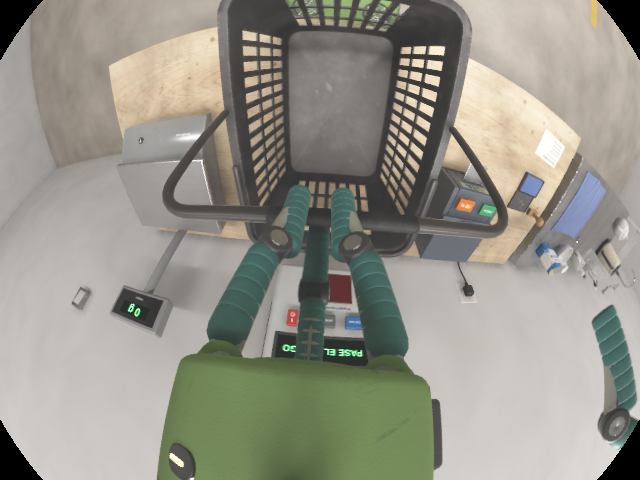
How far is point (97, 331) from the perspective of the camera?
400mm

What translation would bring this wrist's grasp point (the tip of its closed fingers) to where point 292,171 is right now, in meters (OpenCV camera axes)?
(-0.069, -0.157, 0.402)

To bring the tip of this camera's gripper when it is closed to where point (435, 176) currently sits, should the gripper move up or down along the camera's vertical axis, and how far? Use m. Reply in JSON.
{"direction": "up", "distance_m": 0.078}

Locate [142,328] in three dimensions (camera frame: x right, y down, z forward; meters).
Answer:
(-0.405, 0.202, 0.361)

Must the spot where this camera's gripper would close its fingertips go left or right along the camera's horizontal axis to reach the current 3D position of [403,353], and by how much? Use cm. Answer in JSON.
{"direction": "right", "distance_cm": 2.5}

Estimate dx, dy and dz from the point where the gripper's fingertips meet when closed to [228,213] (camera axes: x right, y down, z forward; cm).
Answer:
(-5.8, -0.2, 0.1)

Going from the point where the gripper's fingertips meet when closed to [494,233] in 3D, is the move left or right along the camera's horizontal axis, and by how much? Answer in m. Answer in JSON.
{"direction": "right", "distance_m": 0.129}

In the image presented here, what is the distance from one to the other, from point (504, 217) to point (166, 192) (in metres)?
0.27

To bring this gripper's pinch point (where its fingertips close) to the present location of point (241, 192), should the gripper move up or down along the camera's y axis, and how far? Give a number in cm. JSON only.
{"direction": "up", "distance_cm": 5.8}

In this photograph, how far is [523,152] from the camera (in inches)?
16.22

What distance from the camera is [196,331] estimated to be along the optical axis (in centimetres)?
49.1

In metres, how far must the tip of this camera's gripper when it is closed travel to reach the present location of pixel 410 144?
0.29

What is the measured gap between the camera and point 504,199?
1.754 feet

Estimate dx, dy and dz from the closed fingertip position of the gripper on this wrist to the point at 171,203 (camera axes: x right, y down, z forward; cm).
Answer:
(-10.9, -1.3, 0.6)

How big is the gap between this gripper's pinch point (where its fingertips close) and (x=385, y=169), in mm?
458

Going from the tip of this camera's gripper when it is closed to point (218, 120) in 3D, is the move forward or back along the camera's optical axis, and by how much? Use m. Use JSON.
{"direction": "forward", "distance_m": 0.080}

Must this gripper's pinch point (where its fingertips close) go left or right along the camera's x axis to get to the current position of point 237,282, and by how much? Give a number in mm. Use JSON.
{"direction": "left", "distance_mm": 28}

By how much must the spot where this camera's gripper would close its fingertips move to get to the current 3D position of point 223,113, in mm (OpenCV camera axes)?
(-116, -138, 89)
